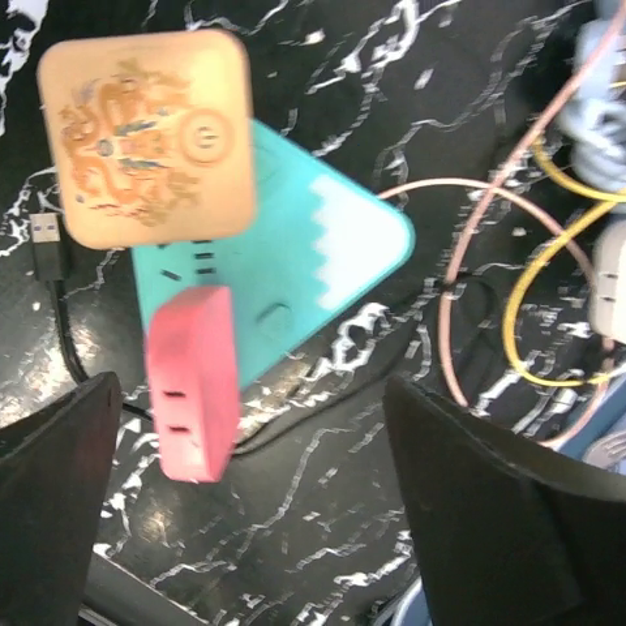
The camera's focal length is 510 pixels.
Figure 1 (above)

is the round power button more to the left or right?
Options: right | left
left
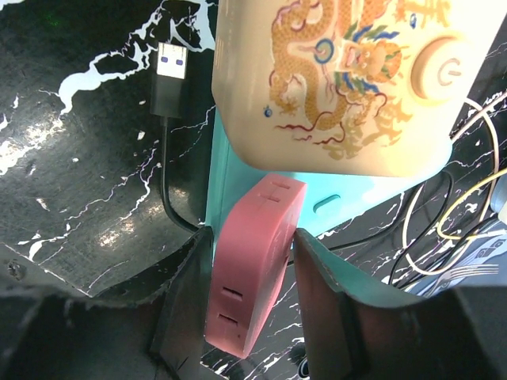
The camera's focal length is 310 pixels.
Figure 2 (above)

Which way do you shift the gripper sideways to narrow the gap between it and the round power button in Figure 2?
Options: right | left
right
